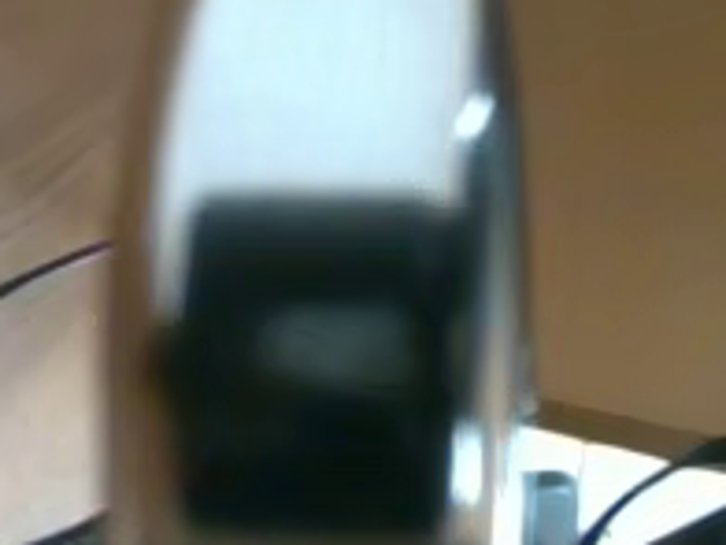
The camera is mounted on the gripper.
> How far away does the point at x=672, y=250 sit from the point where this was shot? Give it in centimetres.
93.6 cm
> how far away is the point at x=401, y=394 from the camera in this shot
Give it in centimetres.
5.6 cm
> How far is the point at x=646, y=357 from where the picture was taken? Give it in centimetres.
98.5 cm
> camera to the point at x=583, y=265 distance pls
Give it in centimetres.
96.6 cm
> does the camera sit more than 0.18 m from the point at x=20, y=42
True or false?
True
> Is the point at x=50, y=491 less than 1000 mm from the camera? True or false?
True
